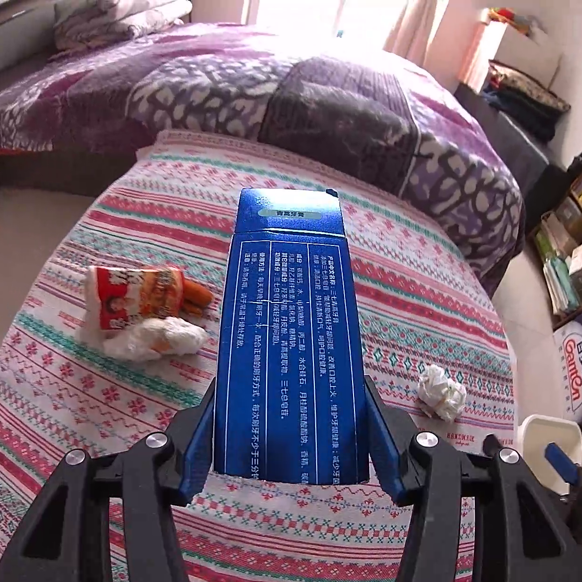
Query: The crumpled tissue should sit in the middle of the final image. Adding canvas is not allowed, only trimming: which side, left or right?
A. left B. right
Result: B
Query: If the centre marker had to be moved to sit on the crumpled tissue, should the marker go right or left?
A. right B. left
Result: B
